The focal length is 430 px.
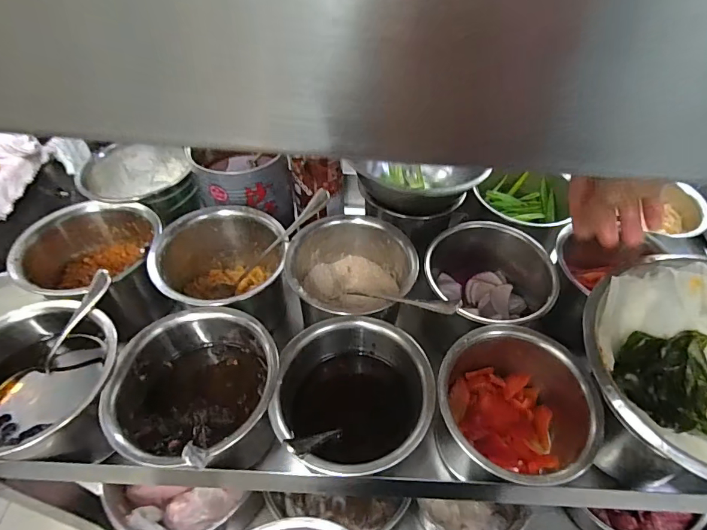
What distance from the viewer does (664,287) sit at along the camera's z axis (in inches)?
12.93

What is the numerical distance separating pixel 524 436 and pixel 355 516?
330 millimetres

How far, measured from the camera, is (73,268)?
1.498ft

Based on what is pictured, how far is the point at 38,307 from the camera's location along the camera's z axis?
1.150 ft

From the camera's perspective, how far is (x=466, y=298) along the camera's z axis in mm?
441

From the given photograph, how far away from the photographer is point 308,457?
286 millimetres

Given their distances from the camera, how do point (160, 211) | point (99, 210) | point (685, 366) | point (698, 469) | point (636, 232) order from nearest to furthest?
point (698, 469) → point (685, 366) → point (636, 232) → point (99, 210) → point (160, 211)

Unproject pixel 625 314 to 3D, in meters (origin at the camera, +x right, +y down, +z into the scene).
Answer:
(0.221, 0.040, 0.334)

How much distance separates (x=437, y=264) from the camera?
18.63 inches

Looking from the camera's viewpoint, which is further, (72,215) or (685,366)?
(72,215)

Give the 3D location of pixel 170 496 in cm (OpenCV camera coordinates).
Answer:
(-24.0, 30.8, 59.6)

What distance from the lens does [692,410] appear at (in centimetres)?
29.8

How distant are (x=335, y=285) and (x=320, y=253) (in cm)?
3.6

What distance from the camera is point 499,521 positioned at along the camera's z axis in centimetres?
55.8

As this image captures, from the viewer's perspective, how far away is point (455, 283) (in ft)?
1.50

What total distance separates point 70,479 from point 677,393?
633 millimetres

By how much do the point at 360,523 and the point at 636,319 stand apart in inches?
17.59

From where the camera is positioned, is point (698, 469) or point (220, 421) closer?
point (698, 469)

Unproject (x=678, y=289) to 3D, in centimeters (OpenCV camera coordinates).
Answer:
(25.9, 2.0, 32.5)

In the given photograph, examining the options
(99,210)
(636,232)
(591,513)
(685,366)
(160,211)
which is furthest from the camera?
(591,513)

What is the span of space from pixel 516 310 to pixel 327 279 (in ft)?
0.64

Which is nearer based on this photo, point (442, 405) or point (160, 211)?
point (442, 405)

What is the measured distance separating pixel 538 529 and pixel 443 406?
18.59 inches
